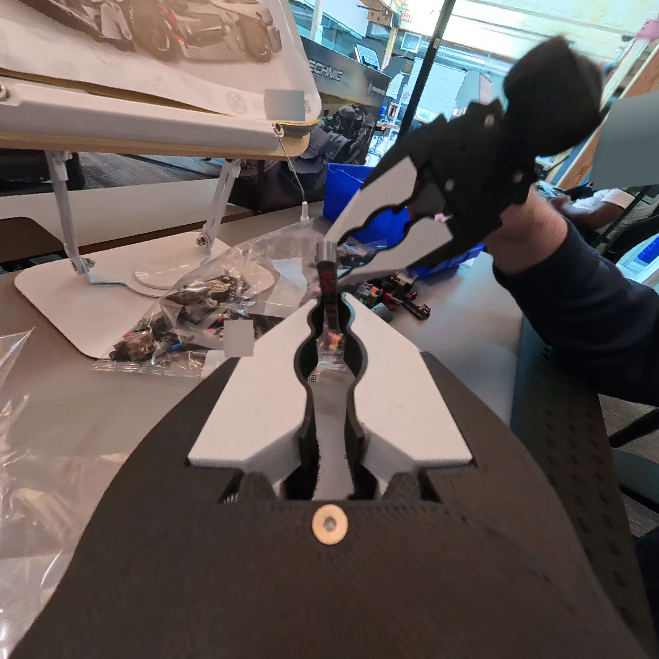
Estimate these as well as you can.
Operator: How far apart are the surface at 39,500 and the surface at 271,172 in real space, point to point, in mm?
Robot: Around 527 millimetres.
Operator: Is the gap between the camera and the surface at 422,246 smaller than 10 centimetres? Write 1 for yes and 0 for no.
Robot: 0
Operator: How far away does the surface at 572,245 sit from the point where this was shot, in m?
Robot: Depth: 0.283 metres.
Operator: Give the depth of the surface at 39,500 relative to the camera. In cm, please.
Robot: About 17.1 centimetres from the camera.
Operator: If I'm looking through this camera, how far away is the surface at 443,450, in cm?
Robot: About 6.5 centimetres from the camera.
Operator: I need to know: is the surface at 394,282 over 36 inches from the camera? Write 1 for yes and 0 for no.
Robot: 0
